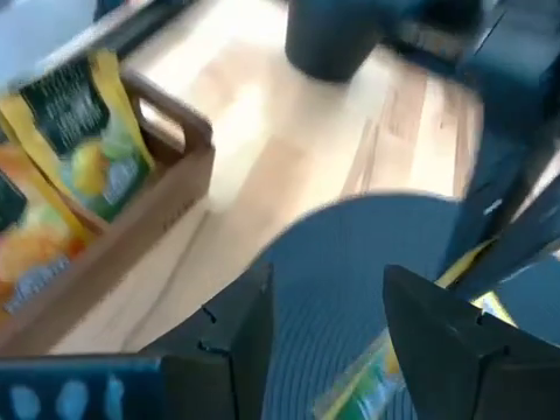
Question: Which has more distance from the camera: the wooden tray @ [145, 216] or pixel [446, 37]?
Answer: the wooden tray @ [145, 216]

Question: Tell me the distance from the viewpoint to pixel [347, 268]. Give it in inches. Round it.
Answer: approximately 11 inches

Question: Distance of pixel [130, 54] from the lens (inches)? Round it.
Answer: approximately 13 inches

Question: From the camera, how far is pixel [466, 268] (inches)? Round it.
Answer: approximately 5 inches

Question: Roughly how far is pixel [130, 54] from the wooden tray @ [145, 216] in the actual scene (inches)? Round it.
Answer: approximately 8 inches

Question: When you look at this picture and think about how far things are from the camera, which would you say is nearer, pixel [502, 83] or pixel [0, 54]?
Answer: pixel [502, 83]

